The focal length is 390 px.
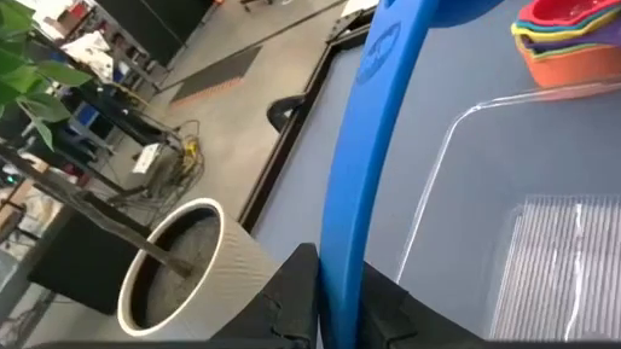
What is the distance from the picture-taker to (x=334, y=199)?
8.3cm

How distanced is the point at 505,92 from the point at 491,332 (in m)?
0.24

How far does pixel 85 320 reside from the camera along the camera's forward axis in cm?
234.2

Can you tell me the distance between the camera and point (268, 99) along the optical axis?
289.1 centimetres

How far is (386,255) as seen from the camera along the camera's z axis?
36.6 centimetres

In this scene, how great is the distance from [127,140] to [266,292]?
4366 mm

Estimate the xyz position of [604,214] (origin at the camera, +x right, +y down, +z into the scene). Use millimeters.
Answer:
(198, 27, 274)

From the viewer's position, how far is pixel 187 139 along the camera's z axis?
11.315 ft

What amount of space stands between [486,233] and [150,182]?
3.21m

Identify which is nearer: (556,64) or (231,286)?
(231,286)

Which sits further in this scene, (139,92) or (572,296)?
(139,92)

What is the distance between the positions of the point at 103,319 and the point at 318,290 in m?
2.60

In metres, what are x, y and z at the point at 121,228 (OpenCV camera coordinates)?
(-0.148, 0.043, 0.295)

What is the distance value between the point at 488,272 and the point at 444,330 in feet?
0.86

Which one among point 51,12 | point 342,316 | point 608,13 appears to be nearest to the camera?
point 342,316

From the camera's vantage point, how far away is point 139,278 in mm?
357

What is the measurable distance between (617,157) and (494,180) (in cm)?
8.2

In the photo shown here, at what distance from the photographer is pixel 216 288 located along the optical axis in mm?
285

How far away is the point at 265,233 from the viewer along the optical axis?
1.633 ft

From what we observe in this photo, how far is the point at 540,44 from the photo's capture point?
33.6 centimetres

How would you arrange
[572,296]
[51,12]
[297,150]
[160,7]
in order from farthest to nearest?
[160,7], [51,12], [297,150], [572,296]

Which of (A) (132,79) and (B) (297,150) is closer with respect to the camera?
(B) (297,150)

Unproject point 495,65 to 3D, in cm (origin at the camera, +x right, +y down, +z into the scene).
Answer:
(19.7, -11.6, 43.5)
